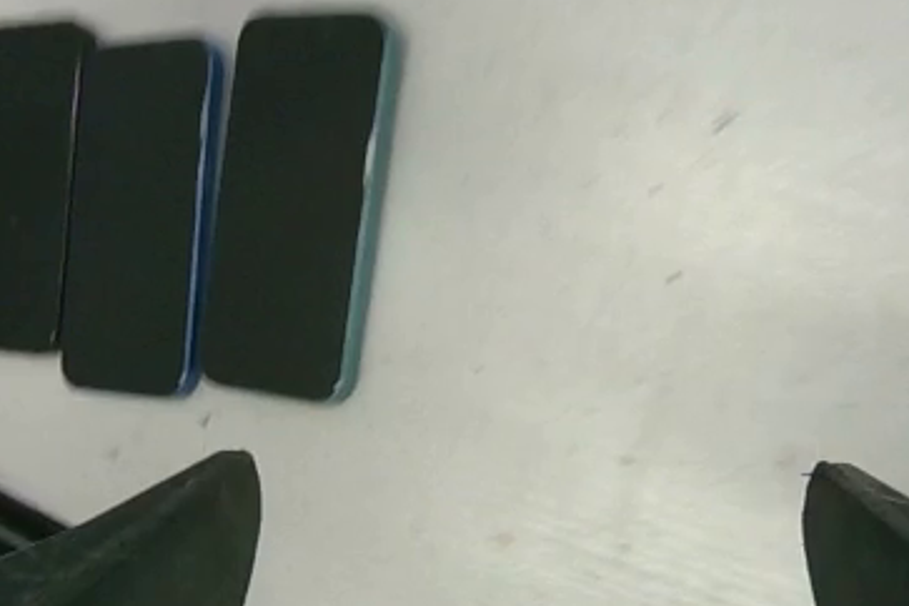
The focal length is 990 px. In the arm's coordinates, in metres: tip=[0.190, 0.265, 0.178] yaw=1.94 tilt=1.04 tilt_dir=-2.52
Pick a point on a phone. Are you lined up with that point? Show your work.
Phone: at (314, 73)
Going straight down, the gripper lands at: (751, 478)
Error right in the picture ≈ -0.157 m
Error up in the picture ≈ 0.149 m
Picture right, in the arm's axes = (cos(yaw), sin(yaw)) = (cos(1.94), sin(1.94)) = (-0.361, 0.933)
Picture up, in the arm's axes = (-sin(yaw), cos(yaw)) = (-0.933, -0.361)
Move = error right · picture right + error up · picture up = -0.157 · (-0.361, 0.933) + 0.149 · (-0.933, -0.361) = (-0.082, -0.200) m
Goal = tip + move = (0.190, 0.265) + (-0.082, -0.200) = (0.108, 0.065) m
Length of the move = √((-0.082)² + (-0.200)²) = 0.216 m
Lined up (within 0.02 m)? 0.216 ≥ 0.02, so no
